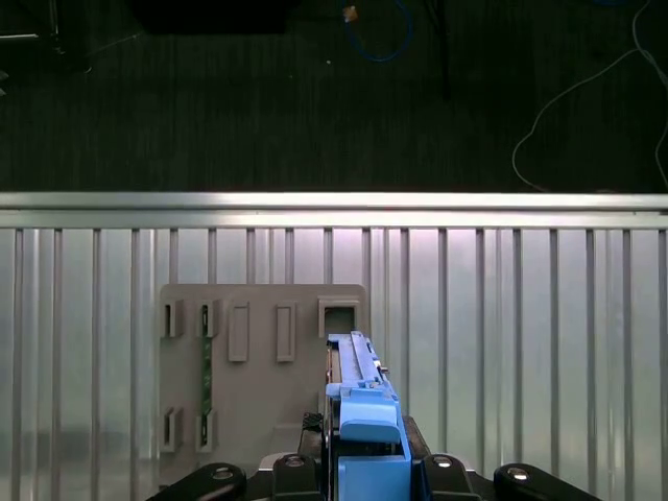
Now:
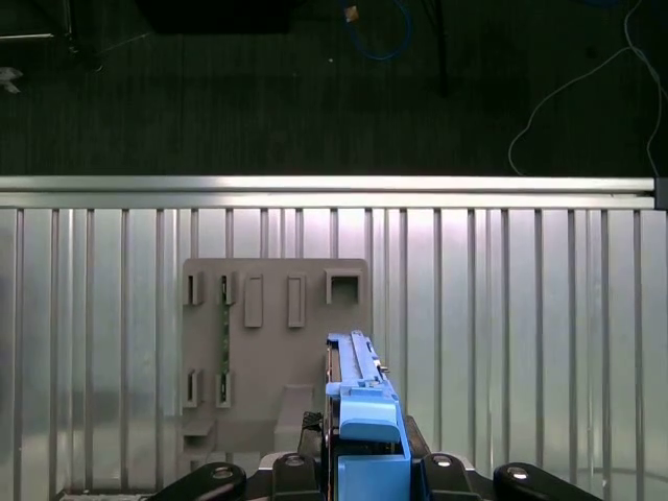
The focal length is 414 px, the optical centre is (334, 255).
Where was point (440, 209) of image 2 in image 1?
[446, 228]
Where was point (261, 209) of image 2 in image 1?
[247, 229]
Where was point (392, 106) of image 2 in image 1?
[392, 110]
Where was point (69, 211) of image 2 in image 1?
[34, 231]
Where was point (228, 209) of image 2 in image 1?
[210, 229]
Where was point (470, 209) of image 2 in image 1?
[478, 228]
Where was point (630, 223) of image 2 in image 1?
[655, 244]
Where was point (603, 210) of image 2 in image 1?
[625, 229]
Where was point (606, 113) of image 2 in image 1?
[614, 117]
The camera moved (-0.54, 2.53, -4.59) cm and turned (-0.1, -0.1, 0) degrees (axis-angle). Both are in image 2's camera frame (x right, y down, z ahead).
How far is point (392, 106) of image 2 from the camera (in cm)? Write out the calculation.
In image 1: (392, 110)
Lens distortion: small
Corrected for the turn = (392, 110) rotated by (0.1, 0.1, 0) degrees = (393, 109)
Shift in y = 109 - 106 = 3 px, too small to triangulate
Depth ≈ 130.8 cm
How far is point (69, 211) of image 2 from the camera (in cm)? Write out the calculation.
In image 1: (34, 231)
Lens distortion: small
Corrected for the turn = (34, 231) rotated by (0.1, 0.1, 0) degrees = (35, 230)
Shift in x = 35 - 69 = -34 px
Pixels from centre = 35 - 334 = -299 px
Depth = (focal length × move right - pixels from centre × move ahead) / shift = (414 × (-0.54) - (-299) × (-4.59)) / (-34) = (-223.56 - 1372.41) / (-34) = -1595.97 / (-34) = 46.9 cm
